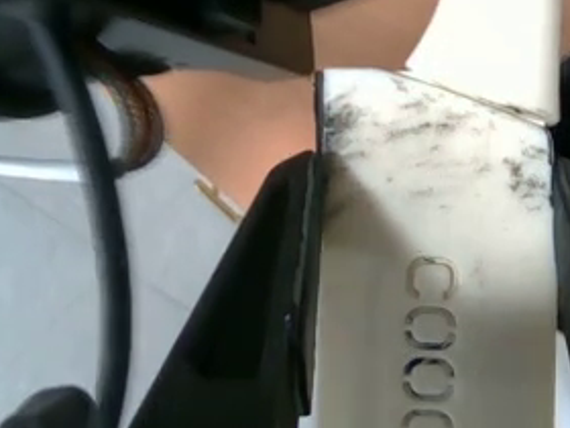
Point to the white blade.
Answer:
[440,347]

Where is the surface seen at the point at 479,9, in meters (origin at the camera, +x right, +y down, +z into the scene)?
(0.037, -0.039, 0.123)

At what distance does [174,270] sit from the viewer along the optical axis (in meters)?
1.357

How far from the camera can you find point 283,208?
11.6 cm

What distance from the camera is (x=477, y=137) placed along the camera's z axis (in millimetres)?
121

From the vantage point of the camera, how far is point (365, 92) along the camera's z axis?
127 millimetres

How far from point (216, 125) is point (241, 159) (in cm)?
6.7

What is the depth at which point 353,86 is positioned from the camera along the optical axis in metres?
0.129

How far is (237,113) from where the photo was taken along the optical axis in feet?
2.226

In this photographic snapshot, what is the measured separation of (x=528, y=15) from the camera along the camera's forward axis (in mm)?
118

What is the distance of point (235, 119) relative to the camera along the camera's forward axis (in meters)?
0.676

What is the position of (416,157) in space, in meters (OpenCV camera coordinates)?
(0.024, -0.010, 0.121)
